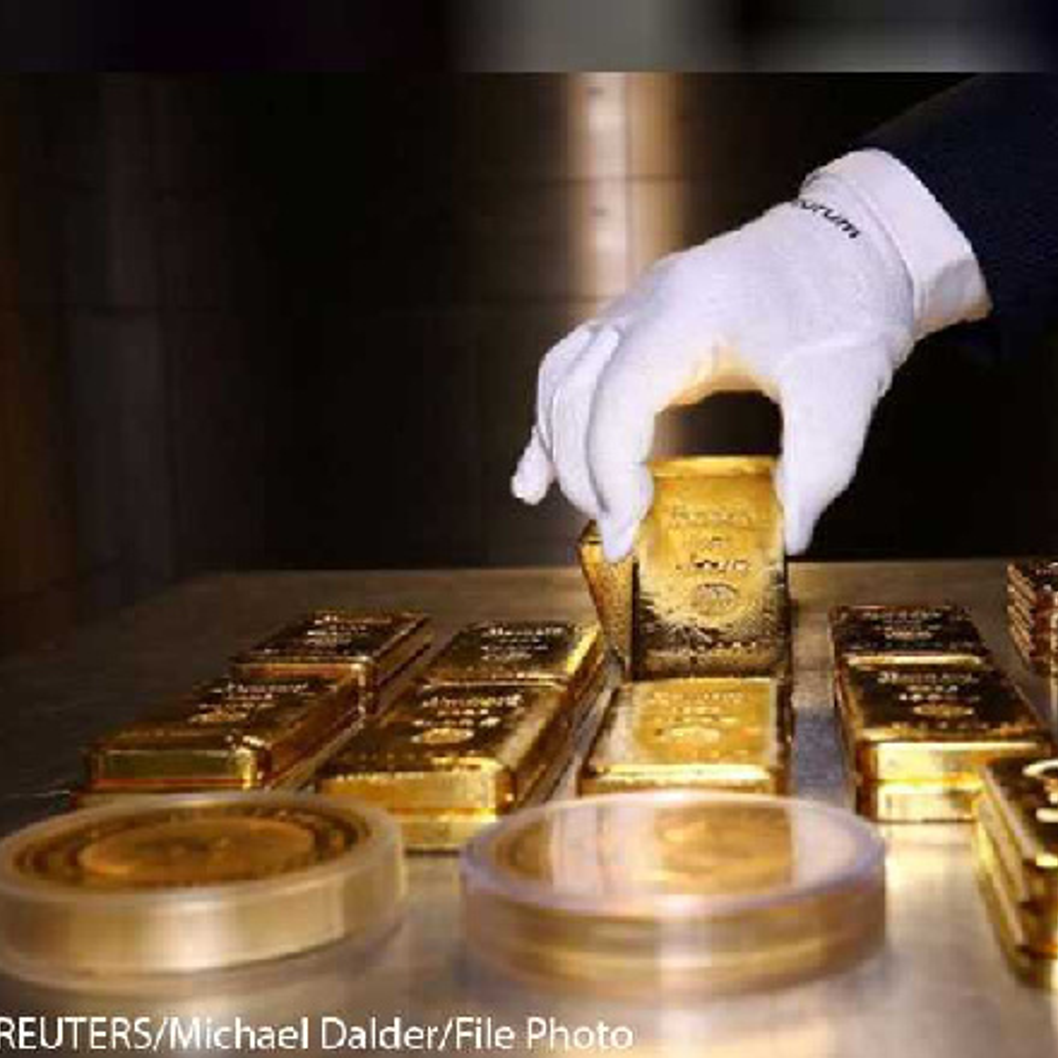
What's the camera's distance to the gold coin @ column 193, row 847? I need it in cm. ~60.6 cm
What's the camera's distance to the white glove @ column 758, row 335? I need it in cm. ~79.1 cm
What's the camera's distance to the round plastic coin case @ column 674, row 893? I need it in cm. ~56.9 cm
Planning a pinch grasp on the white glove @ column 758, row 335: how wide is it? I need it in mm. ~83 mm
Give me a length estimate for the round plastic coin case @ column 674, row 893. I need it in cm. ~9.0 cm
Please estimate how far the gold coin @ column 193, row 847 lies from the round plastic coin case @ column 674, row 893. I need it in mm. ~116 mm
